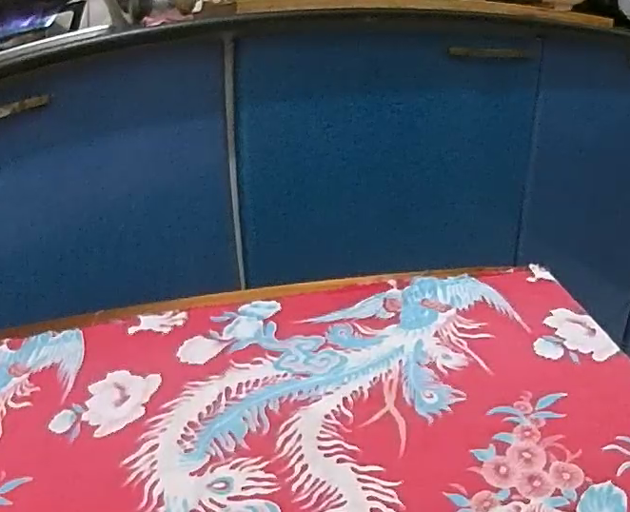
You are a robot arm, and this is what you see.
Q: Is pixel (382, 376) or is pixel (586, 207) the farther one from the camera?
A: Pixel (586, 207)
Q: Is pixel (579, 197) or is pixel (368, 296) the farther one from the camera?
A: Pixel (579, 197)
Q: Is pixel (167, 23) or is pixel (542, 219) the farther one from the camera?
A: Pixel (542, 219)
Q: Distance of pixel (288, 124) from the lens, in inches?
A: 28.2 inches
